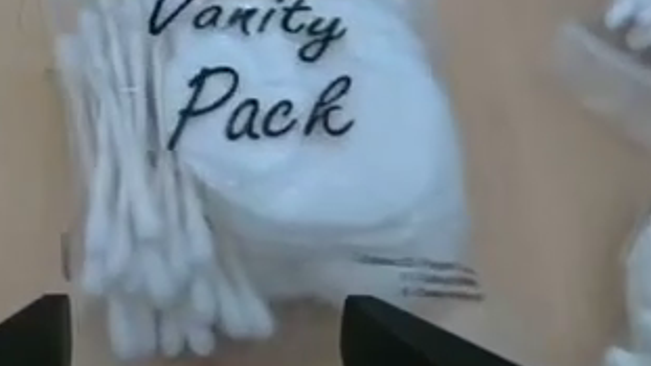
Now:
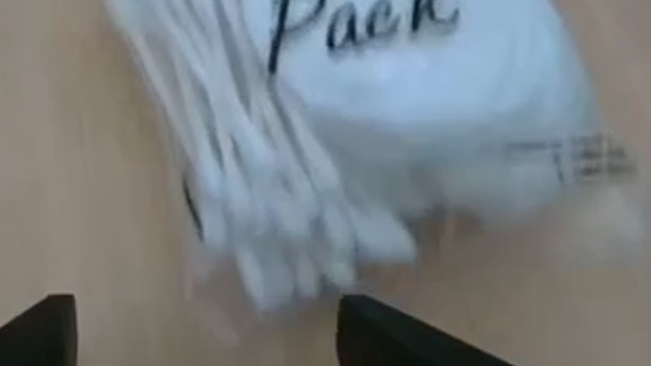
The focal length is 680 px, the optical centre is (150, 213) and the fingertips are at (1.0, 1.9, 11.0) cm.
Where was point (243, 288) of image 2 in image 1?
[109, 337]
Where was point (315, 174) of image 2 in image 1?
[191, 246]
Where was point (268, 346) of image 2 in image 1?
out of view
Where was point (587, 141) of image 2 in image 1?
[438, 266]
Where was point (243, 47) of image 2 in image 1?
[160, 117]
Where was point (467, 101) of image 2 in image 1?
[339, 208]
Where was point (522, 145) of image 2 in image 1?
[373, 259]
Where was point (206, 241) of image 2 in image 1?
[82, 287]
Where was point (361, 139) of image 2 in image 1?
[241, 222]
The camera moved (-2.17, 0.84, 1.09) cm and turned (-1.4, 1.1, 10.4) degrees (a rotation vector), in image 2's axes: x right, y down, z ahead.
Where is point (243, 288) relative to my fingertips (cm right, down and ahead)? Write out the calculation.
In image 1: (109, 337)
Lens distortion: small
Without the rotation = (109, 337) rotated by (1.4, -1.1, -10.4) degrees = (118, 327)
Parallax in x = 118 - 243 = -125 px
Pixels from centre = 118 - 150 = -32 px
Depth = (focal length * move right - pixels from centre * move ahead) / parallax = (680 * (-2.17) - (-32) * 1.09) / (-125) = (-1475.6 - (-34.88)) / (-125) = -1440.72 / (-125) = 11.5 cm
Right of the camera = (x - centre x) * depth / focal length = (243 - 150) * 11.5 / 680 = 1.6 cm
Down from the camera = (y - centre y) * depth / focal length = (288 - 213) * 11.5 / 680 = 1.3 cm
From the fingertips = (right, down, depth) - fingertips = (1.6, 1.3, 11.5) - (1.0, 1.9, 11.0) = (0.6, -0.6, 0.5) cm
Would the fingertips close on that exact spot? maybe
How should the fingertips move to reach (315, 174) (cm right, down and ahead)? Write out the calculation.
In image 1: (191, 246)
Lens distortion: small
Without the rotation = (191, 246) rotated by (1.4, -1.1, -10.4) degrees = (182, 223)
Parallax in x = 182 - 315 = -133 px
Pixels from centre = 182 - 150 = 32 px
Depth = (focal length * move right - pixels from centre * move ahead) / parallax = (680 * (-2.17) - 32 * 1.09) / (-133) = (-1475.6 - 34.88) / (-133) = -1510.48 / (-133) = 11.4 cm
Right of the camera = (x - centre x) * depth / focal length = (315 - 150) * 11.4 / 680 = 2.8 cm
Down from the camera = (y - centre y) * depth / focal length = (174 - 213) * 11.4 / 680 = -0.7 cm
From the fingertips = (right, down, depth) - fingertips = (2.8, -0.7, 11.4) - (1.0, 1.9, 11.0) = (1.8, -2.6, 0.4) cm
Would the fingertips close on that exact spot? no
